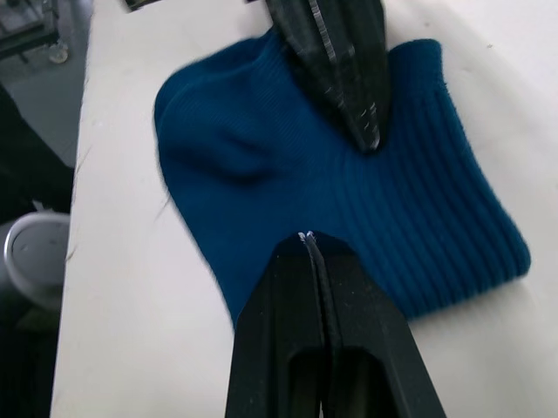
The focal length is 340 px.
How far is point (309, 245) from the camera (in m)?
0.089
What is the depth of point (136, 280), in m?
0.113
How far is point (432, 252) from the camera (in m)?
0.089
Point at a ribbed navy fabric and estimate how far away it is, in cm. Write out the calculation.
Pixel: (258, 171)
Edge pixels: (195, 238), (459, 124)
Span in the image = sqrt((459 - 195)**2 + (238 - 124)**2) = 288 px
Real span ~ 8.6 cm
Distance from the camera = focal length * real span / span in the image = 340 * 8.6 / 288 = 10.2 cm
